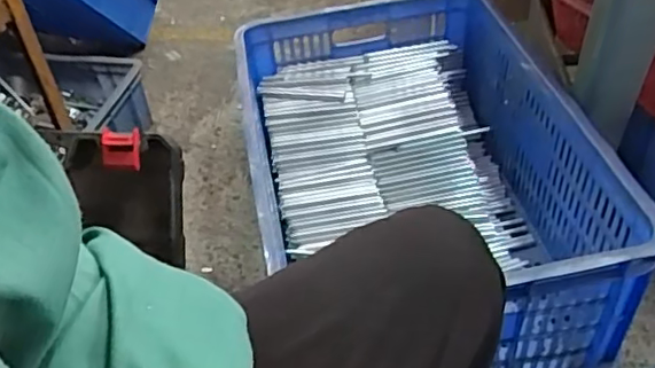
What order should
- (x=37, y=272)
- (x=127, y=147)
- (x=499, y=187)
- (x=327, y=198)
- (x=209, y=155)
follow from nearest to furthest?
(x=37, y=272) < (x=127, y=147) < (x=327, y=198) < (x=499, y=187) < (x=209, y=155)

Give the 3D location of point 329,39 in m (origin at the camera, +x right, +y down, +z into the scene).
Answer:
(0.004, -0.260, 1.179)

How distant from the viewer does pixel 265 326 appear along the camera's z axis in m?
0.371

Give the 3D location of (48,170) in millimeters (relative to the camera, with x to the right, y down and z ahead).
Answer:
(-117, -6, 272)

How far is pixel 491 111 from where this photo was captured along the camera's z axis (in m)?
1.188

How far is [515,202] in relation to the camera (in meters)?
1.081

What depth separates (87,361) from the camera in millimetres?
286

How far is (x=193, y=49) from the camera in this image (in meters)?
1.545

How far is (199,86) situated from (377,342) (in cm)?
113.4

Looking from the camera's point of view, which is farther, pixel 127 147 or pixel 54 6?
pixel 54 6

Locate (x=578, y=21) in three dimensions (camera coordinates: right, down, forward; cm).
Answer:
(44.1, -28.6, 116.5)

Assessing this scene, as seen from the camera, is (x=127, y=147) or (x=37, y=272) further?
(x=127, y=147)

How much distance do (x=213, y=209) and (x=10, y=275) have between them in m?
0.894

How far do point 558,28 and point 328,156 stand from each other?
0.505 meters

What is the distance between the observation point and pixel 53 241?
262 millimetres

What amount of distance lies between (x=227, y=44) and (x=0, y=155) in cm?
132.6

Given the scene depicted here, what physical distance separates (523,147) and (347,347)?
2.523ft

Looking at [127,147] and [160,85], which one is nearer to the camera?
[127,147]

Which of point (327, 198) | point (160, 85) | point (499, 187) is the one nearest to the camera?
point (327, 198)

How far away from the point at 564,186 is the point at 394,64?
38.2 centimetres

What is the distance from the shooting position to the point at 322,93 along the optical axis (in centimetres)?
109.9

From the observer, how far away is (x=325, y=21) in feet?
3.692

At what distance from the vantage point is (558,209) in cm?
93.8
